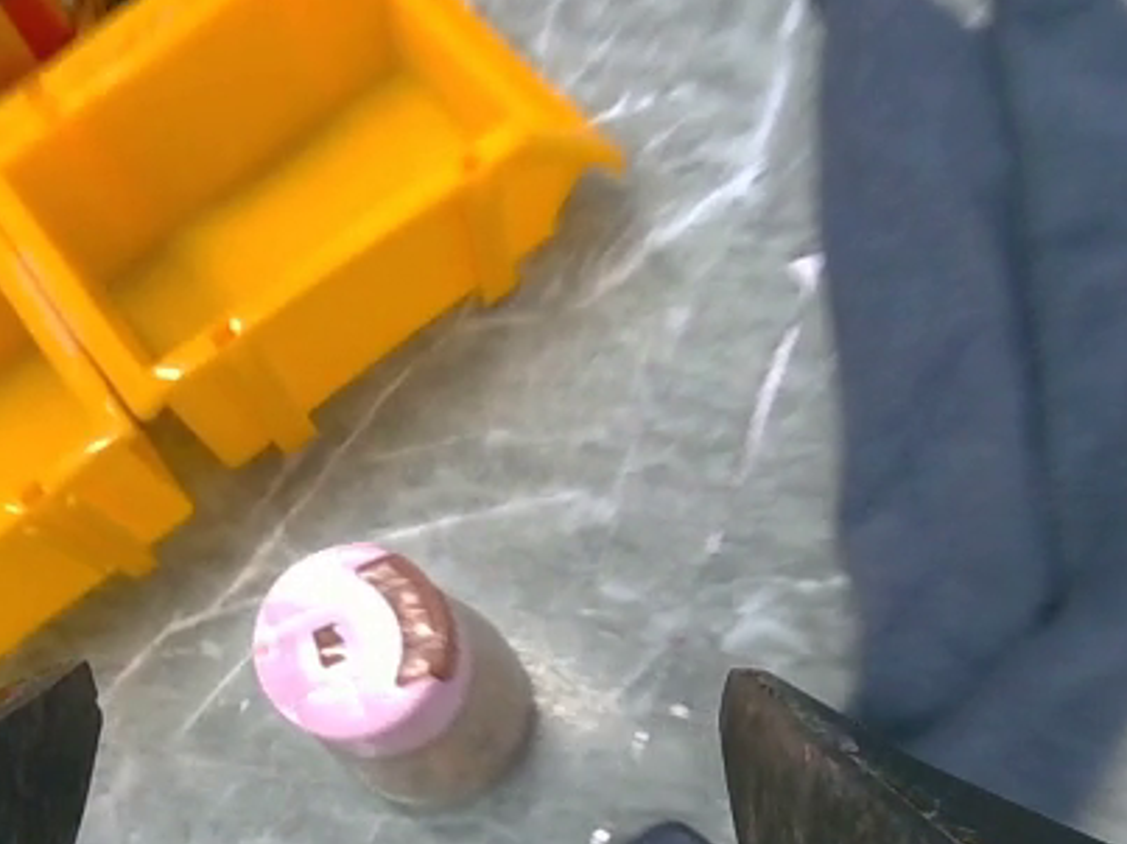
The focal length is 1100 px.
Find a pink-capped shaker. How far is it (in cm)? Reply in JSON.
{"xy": [384, 669], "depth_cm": 25.2}
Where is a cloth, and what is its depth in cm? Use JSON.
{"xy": [1064, 278], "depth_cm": 34.5}
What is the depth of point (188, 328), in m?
0.412
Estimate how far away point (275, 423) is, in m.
0.367
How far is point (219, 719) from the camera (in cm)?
36.9
